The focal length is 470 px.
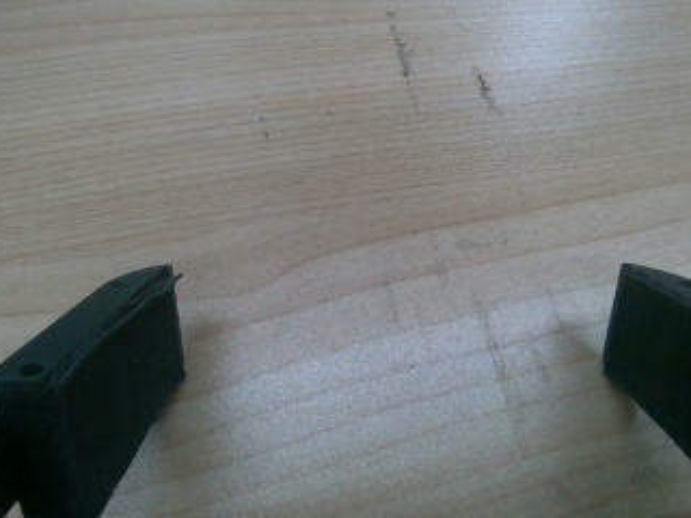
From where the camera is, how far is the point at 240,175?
0.123 metres

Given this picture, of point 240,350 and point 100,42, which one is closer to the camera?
point 240,350

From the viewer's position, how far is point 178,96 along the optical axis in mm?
136

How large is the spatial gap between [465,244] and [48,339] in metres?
0.087

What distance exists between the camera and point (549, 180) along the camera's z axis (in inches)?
4.81

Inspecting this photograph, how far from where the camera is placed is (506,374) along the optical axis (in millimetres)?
99

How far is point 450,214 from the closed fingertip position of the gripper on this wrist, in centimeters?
2.5

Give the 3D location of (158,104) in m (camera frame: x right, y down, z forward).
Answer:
(-0.054, -0.044, 0.134)

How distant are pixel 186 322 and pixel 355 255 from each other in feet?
0.136

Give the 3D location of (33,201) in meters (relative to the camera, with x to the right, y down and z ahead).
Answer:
(-0.080, -0.015, 0.120)

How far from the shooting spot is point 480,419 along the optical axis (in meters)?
0.095

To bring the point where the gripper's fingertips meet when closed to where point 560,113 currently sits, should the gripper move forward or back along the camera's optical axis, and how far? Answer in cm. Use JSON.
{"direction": "forward", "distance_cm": 1.9}

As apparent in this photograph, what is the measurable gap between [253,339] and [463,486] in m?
0.052

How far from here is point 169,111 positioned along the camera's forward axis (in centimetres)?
13.3

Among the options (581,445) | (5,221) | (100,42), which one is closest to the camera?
(581,445)

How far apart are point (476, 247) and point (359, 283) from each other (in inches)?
1.18

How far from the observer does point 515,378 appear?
0.325 feet

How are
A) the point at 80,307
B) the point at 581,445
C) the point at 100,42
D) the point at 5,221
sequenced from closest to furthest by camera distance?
1. the point at 80,307
2. the point at 581,445
3. the point at 5,221
4. the point at 100,42

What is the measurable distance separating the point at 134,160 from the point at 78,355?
79 mm

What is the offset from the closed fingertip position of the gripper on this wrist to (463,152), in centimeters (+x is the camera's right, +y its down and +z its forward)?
(2.2, -3.6, 1.3)

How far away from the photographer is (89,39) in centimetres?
14.7

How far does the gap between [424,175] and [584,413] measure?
6.6cm

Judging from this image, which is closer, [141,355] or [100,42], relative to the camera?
[141,355]

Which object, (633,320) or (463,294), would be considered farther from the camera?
(463,294)

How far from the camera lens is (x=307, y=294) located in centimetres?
10.8

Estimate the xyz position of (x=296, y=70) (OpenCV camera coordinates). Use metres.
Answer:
(-0.015, -0.057, 0.140)

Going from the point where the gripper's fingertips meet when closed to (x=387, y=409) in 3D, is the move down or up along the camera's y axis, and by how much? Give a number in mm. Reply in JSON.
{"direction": "down", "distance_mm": 23}
